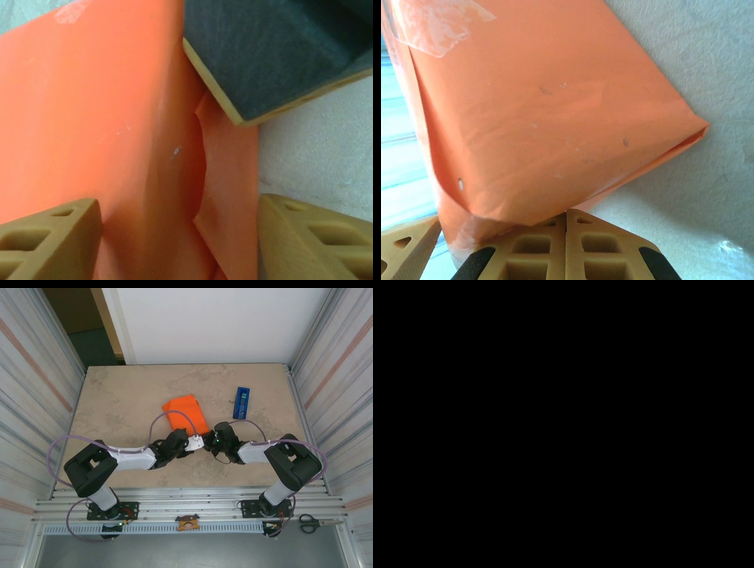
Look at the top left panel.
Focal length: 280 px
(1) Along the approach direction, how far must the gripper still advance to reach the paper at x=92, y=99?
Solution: 3.2 cm in the pointing direction.
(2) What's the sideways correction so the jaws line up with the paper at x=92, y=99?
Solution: Around 3.4 cm to the left.
